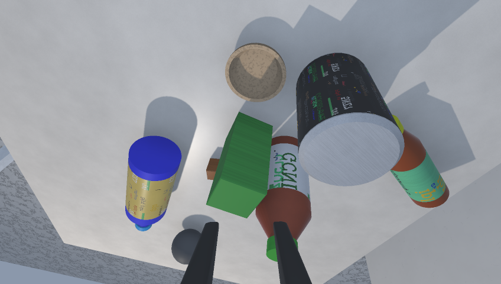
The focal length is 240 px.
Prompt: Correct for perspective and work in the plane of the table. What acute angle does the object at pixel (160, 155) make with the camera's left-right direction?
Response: 68°

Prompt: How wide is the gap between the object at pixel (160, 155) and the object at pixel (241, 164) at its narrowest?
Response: 61 mm

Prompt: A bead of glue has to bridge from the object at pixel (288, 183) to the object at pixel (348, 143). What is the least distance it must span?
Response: 45 mm

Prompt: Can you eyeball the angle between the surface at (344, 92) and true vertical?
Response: 0°

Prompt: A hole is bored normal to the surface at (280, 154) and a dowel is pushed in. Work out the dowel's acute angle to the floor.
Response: 0°

